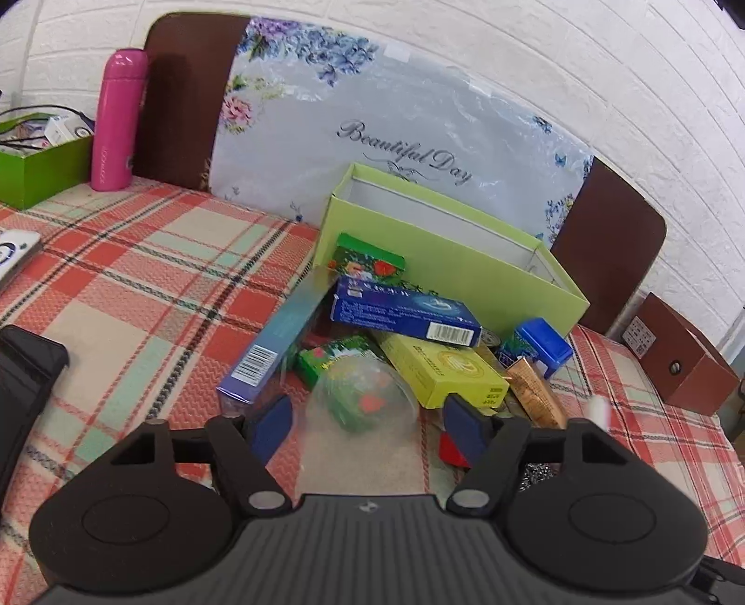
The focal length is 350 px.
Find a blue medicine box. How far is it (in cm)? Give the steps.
Position in the image: (361, 303)
Endpoints: (334, 297), (481, 327)
Size in the image = sqrt((481 - 334)^2 + (327 - 297)^2) = 150 px
Actual size: about 11.0 cm
Depth = focal length * actual size / size in the image = 350 * 11.0 / 150 = 25.7 cm
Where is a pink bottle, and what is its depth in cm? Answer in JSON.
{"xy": [125, 74], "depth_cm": 26.7}
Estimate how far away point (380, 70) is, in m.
0.330
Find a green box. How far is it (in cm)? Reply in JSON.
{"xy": [505, 276], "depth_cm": 29.7}
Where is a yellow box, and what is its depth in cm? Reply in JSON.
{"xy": [436, 370], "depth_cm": 21.4}
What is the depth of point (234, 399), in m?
0.161
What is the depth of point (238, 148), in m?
0.387
